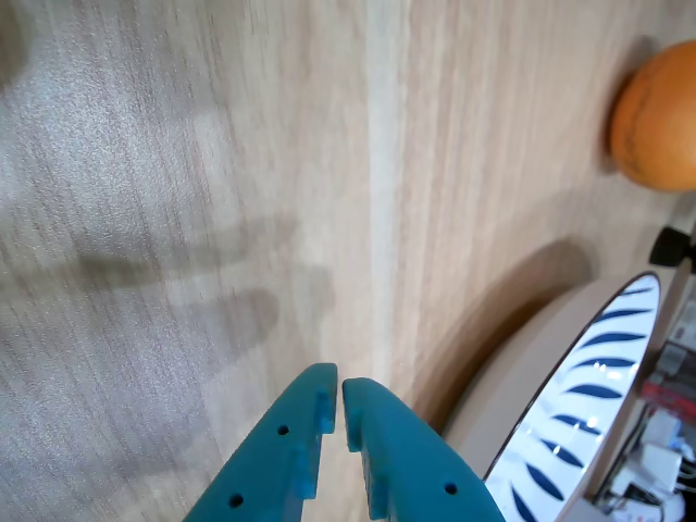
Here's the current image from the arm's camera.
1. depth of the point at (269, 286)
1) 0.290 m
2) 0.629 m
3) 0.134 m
3
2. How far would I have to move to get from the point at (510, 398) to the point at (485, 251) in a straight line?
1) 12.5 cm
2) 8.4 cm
2
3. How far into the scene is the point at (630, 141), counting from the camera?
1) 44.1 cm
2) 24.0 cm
2
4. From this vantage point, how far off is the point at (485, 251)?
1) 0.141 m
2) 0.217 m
2
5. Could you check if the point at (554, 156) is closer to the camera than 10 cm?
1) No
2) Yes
1
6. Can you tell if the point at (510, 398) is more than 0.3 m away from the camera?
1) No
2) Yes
1
